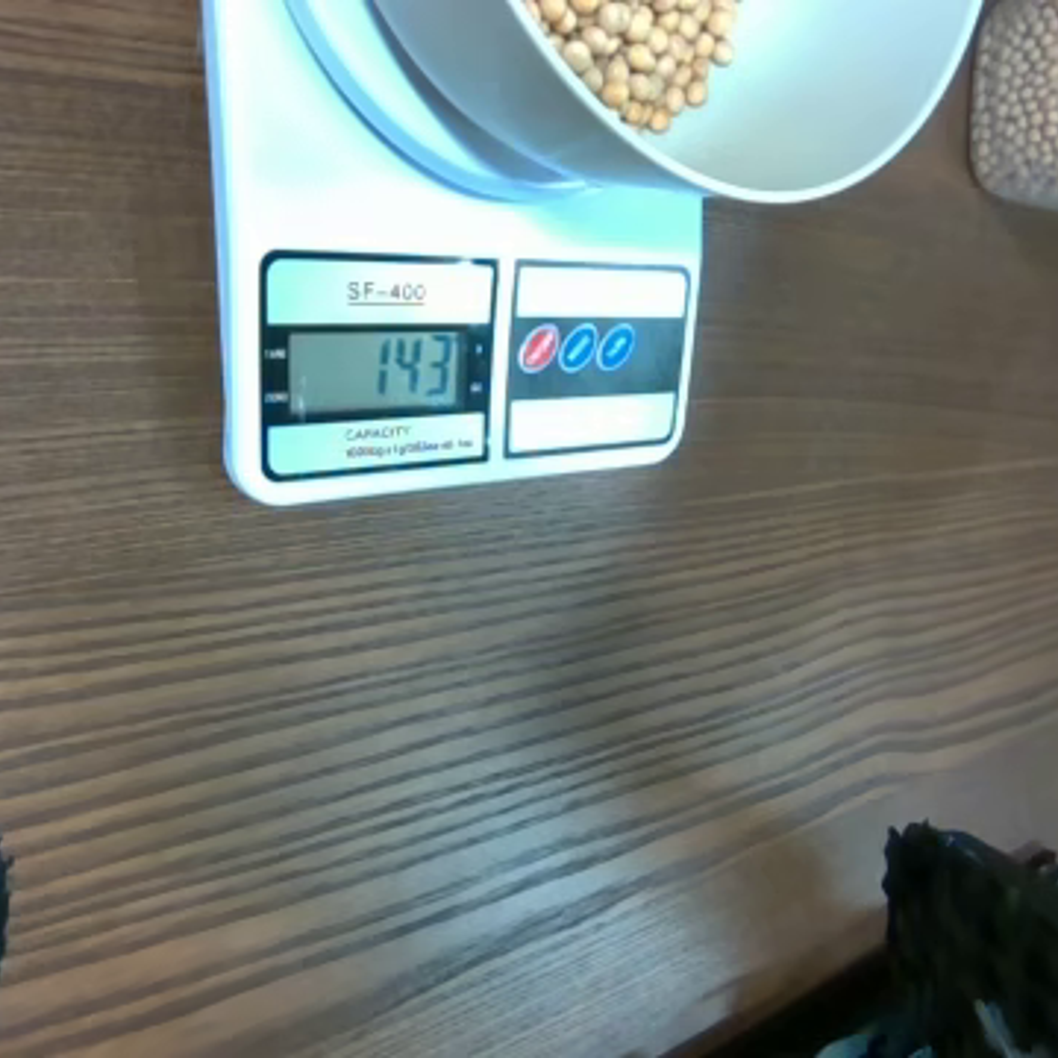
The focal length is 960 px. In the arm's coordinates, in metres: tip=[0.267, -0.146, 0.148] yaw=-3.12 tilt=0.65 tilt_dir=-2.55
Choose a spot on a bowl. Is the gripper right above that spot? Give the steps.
Bowl: pixel (830, 86)
Spot straight below the gripper: (108, 598)
Gap right in the picture: about 0.160 m
Gap up in the picture: about 0.127 m
Picture right, in the arm's axes = (cos(yaw), sin(yaw)) = (cos(-3.12), sin(-3.12)) = (-1.000, -0.022)
Picture up, in the arm's axes = (-sin(yaw), cos(yaw)) = (0.022, -1.000)
Move = gap right * picture right + gap up * picture up = 0.160 * (-1.000, -0.022) + 0.127 * (0.022, -1.000) = (-0.157, -0.131) m
New position = tip + move = (0.267, -0.146) + (-0.157, -0.131) = (0.110, -0.277) m
Length of the move = sqrt((-0.157)^2 + (-0.131)^2) = 0.204 m
Lined up (within 0.02 m)? 0.204 >= 0.02, so no
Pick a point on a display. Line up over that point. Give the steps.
Display: pixel (360, 368)
Spot straight below the gripper: (108, 598)
Gap right in the picture: about 0.059 m
Gap up in the picture: about 0.056 m
Picture right, in the arm's axes = (cos(yaw), sin(yaw)) = (cos(-3.12), sin(-3.12)) = (-1.000, -0.022)
Picture up, in the arm's axes = (-sin(yaw), cos(yaw)) = (0.022, -1.000)
Move = gap right * picture right + gap up * picture up = 0.059 * (-1.000, -0.022) + 0.056 * (0.022, -1.000) = (-0.058, -0.057) m
New position = tip + move = (0.267, -0.146) + (-0.058, -0.057) = (0.209, -0.203) m
Length of the move = sqrt((-0.058)^2 + (-0.057)^2) = 0.081 m
Lined up before moving (within 0.02 m)? 0.081 >= 0.02, so no
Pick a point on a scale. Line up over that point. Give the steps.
Scale: pixel (456, 289)
Spot straight below the gripper: (108, 598)
Gap right in the picture: about 0.087 m
Gap up in the picture: about 0.077 m
Picture right, in the arm's axes = (cos(yaw), sin(yaw)) = (cos(-3.12), sin(-3.12)) = (-1.000, -0.022)
Picture up, in the arm's axes = (-sin(yaw), cos(yaw)) = (0.022, -1.000)
Move = gap right * picture right + gap up * picture up = 0.087 * (-1.000, -0.022) + 0.077 * (0.022, -1.000) = (-0.085, -0.079) m
New position = tip + move = (0.267, -0.146) + (-0.085, -0.079) = (0.182, -0.225) m
Length of the move = sqrt((-0.085)^2 + (-0.079)^2) = 0.116 m
Lined up before moving (within 0.02 m)? 0.116 >= 0.02, so no
